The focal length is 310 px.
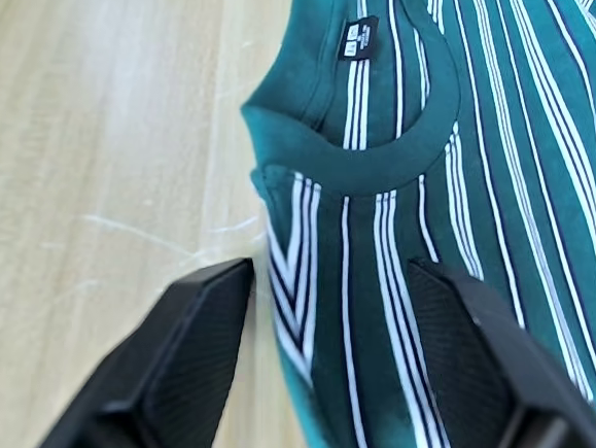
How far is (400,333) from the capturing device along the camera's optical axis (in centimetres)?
9.8

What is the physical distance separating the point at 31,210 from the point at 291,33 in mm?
125

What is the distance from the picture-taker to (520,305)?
0.395ft

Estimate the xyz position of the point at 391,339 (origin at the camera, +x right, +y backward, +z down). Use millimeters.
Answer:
(29, -96, 36)

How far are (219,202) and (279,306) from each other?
0.139 ft

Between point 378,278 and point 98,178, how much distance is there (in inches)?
3.87

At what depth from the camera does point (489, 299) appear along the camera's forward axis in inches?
2.59

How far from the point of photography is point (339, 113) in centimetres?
13.5

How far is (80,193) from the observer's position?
10.0 centimetres

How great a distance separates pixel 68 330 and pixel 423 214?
12.3 centimetres

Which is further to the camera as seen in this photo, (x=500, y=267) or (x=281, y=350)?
(x=500, y=267)

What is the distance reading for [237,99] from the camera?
0.423 ft

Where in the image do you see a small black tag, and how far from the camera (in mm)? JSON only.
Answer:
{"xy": [356, 39], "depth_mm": 155}

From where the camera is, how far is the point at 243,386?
0.086 meters

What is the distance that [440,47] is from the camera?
0.171 meters

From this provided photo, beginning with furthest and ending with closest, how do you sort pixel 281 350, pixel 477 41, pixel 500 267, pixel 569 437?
pixel 477 41 > pixel 500 267 > pixel 281 350 > pixel 569 437

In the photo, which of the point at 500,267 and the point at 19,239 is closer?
the point at 19,239

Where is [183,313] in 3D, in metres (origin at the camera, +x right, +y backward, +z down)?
(-0.023, -0.062, 0.018)
